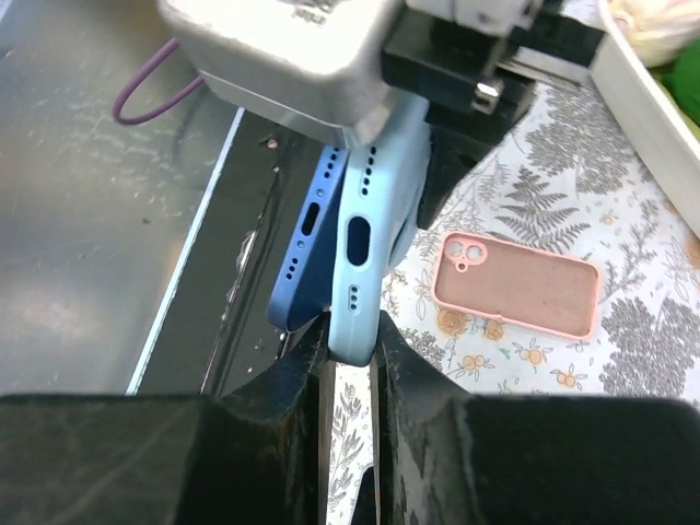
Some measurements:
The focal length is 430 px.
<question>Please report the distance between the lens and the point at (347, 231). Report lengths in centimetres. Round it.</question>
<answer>11 centimetres</answer>
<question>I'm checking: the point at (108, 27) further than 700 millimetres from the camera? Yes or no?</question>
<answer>no</answer>
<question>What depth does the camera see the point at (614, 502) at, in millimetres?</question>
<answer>29 millimetres</answer>
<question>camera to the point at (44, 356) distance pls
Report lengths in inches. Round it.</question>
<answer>16 inches</answer>
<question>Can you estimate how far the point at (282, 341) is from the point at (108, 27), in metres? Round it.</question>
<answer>0.44 metres</answer>
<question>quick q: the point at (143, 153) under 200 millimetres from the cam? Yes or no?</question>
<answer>no</answer>
